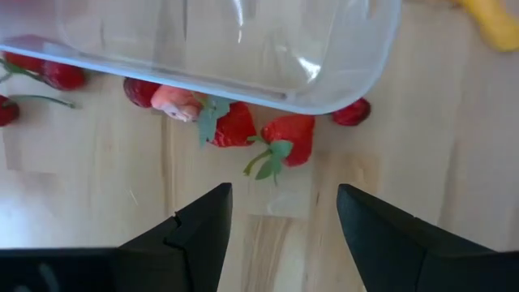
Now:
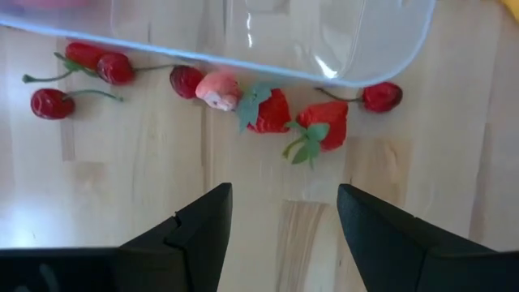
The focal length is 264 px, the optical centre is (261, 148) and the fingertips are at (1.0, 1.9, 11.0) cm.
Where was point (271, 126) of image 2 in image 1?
[232, 140]
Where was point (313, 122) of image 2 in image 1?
[276, 138]
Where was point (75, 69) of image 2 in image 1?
[16, 71]
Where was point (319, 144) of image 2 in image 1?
[282, 161]
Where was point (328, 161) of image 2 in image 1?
[293, 177]
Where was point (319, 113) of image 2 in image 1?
[282, 129]
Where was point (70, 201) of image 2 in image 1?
[18, 211]
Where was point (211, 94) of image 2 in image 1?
[167, 105]
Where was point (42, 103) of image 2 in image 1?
out of view
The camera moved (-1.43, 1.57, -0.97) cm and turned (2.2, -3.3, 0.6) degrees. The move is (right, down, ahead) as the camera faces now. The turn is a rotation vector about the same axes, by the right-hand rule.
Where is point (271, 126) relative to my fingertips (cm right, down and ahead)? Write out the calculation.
In image 1: (232, 140)
Lens distortion: small
Corrected for the turn = (232, 140) rotated by (-2.2, 3.3, -0.6) degrees = (247, 150)
Shift in x = 247 − 271 = -24 px
Pixels from centre = 247 − 261 = -14 px
Depth = (focal length × move right − pixels from centre × move ahead) / shift = (264 × (-1.43) − (-14) × (-0.97)) / (-24) = (-377.52 − 13.58) / (-24) = -391.1 / (-24) = 16.3 cm
Right of the camera = (x − centre x) × depth / focal length = (271 − 261) × 16.3 / 264 = 0.6 cm
Down from the camera = (y − centre y) × depth / focal length = (126 − 148) × 16.3 / 264 = -1.4 cm
From the fingertips = (right, down, depth) − fingertips = (0.6, -1.4, 16.3) − (1.0, 1.9, 11.0) = (-0.4, -3.3, 5.3) cm
Between the fingers? no
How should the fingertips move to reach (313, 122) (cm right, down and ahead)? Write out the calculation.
In image 1: (276, 138)
Lens distortion: small
Corrected for the turn = (276, 138) rotated by (-2.2, 3.3, -0.6) degrees = (291, 148)
Shift in y = 148 − 122 = 26 px
Pixels from centre = 148 − 148 = 0 px
Depth = (focal length × move down − pixels from centre × move ahead) / shift = (264 × 1.57 − 0 × (-0.97)) / 26 = (414.48 − 0) / 26 = 414.48 / 26 = 15.9 cm
Right of the camera = (x − centre x) × depth / focal length = (313 − 261) × 15.9 / 264 = 3.1 cm
Down from the camera = (y − centre y) × depth / focal length = (122 − 148) × 15.9 / 264 = -1.6 cm
From the fingertips = (right, down, depth) − fingertips = (3.1, -1.6, 15.9) − (1.0, 1.9, 11.0) = (2.1, -3.5, 4.9) cm
Between the fingers? no
